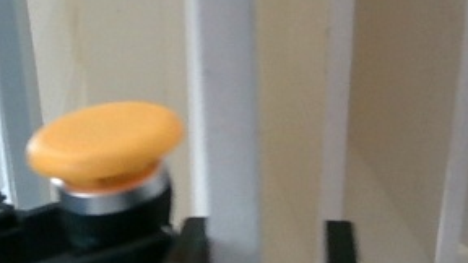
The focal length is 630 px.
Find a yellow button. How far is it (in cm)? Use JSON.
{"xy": [101, 146], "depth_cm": 18.4}
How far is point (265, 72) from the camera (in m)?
0.292
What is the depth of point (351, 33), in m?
0.273
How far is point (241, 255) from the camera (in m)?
0.157
